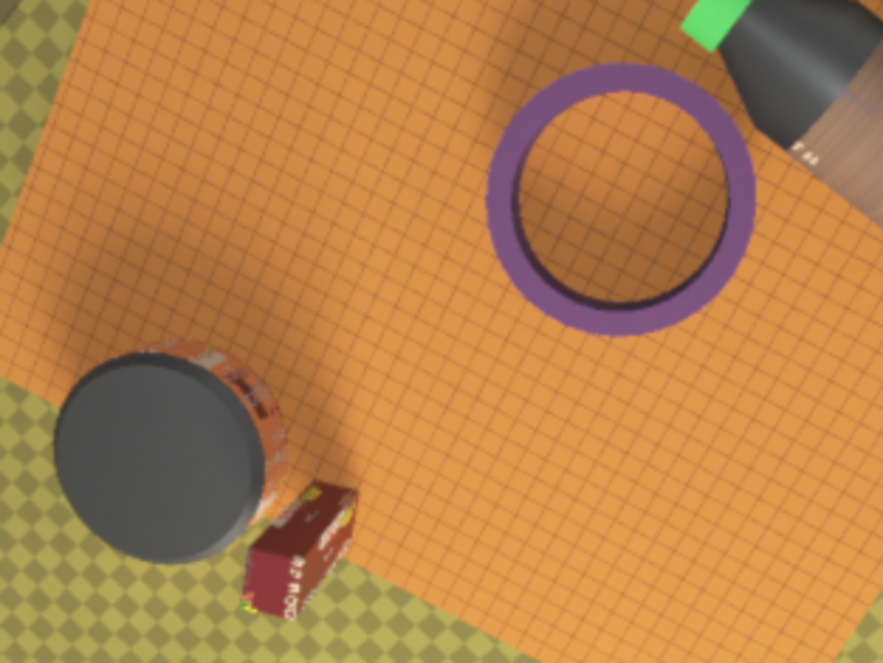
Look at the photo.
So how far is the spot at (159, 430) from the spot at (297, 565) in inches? 3.3
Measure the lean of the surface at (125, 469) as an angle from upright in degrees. 90
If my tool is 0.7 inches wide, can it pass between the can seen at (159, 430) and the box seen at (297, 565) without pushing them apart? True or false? false
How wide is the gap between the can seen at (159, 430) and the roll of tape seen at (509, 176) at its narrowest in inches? 4.3
